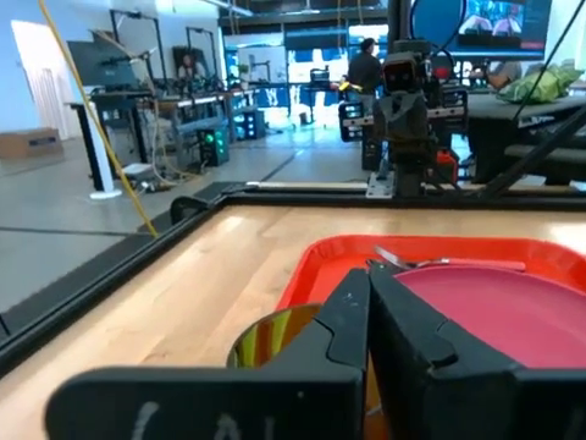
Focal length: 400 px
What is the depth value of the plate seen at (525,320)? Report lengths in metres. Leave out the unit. 0.359
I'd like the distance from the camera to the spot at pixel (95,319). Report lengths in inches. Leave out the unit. 17.8
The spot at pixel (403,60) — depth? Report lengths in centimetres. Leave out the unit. 54.2
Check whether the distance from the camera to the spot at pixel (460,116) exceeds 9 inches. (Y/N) Y
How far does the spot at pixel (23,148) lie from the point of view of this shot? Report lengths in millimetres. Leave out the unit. 5833
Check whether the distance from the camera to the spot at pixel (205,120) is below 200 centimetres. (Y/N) N
